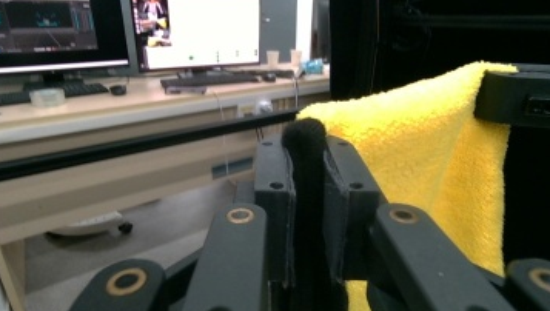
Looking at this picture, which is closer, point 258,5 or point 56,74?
point 56,74

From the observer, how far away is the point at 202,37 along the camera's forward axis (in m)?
1.569

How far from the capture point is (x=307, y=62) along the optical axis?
180.2 centimetres

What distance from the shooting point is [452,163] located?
18.0 cm

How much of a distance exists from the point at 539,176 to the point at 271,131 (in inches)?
39.70

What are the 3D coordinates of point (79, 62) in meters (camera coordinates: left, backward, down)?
(0.822, -1.368, -0.391)

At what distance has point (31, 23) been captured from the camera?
1.236m

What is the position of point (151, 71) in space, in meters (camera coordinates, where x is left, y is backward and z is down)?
(0.569, -1.518, -0.388)

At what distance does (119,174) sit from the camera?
125.3 cm

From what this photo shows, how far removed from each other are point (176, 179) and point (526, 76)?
4.460 feet

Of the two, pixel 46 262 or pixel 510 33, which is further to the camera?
pixel 46 262

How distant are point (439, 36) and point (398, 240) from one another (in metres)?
1.390

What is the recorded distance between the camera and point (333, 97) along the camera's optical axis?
54.08 inches

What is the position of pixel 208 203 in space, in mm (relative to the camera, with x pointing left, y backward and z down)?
(383, -1933, 279)

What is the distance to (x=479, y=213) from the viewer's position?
18.0 cm

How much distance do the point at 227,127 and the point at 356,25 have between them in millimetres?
663

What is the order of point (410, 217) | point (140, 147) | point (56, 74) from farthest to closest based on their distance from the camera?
point (56, 74) → point (140, 147) → point (410, 217)

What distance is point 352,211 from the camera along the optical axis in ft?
0.251

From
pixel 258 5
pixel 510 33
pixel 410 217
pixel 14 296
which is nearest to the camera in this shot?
pixel 410 217

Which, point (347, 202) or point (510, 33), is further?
point (510, 33)

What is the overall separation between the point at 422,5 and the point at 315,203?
1.401m

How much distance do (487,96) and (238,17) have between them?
162.3 cm

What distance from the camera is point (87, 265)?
1.460 m
